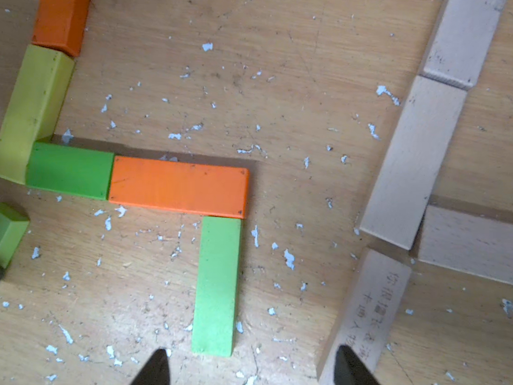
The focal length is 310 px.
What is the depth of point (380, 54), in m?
0.20
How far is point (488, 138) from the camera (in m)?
0.18
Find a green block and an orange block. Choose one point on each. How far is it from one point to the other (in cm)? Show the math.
Green block: pixel (219, 240), depth: about 18.7 cm
Orange block: pixel (204, 189), depth: about 19.0 cm
Offset across the image: about 3.0 cm
Depth offset = 19.0 - 18.7 = 0.3 cm
Distance = sqrt(offset across the image^2 + depth offset^2) = sqrt(3.0^2 + 0.3^2) = 3.0 cm
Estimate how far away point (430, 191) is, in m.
0.17
